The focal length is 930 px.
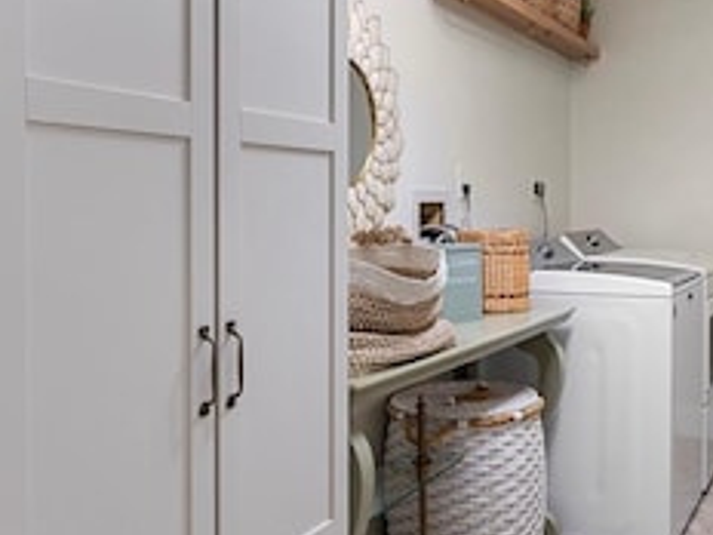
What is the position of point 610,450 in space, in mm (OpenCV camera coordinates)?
(855, 609, 3043)

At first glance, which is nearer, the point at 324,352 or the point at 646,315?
the point at 324,352

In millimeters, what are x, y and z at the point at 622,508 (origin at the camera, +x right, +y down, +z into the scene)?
(890, 798, 3022)

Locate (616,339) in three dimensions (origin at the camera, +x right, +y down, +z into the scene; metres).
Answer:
(0.87, 0.24, 3.00)

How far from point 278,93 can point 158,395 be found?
1.75 ft

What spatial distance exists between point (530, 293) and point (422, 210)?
0.48m

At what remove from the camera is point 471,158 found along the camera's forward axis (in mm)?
3442

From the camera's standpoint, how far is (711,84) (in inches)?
168

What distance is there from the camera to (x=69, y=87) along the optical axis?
3.90ft

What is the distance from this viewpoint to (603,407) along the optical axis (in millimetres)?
3049

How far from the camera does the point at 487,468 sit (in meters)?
2.65

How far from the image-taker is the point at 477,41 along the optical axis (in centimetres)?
345

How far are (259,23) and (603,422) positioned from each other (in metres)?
2.04

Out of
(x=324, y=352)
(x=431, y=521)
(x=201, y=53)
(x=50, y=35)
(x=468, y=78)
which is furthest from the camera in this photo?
(x=468, y=78)

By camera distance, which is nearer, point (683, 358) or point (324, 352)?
point (324, 352)

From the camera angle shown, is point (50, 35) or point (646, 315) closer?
point (50, 35)

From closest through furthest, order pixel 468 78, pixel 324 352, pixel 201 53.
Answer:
pixel 201 53 < pixel 324 352 < pixel 468 78

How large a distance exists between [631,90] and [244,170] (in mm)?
3435

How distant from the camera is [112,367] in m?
1.27

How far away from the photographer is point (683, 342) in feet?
10.2

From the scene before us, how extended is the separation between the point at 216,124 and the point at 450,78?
77.1 inches

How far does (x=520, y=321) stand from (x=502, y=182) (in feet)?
3.57

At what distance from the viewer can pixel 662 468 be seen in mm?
2946
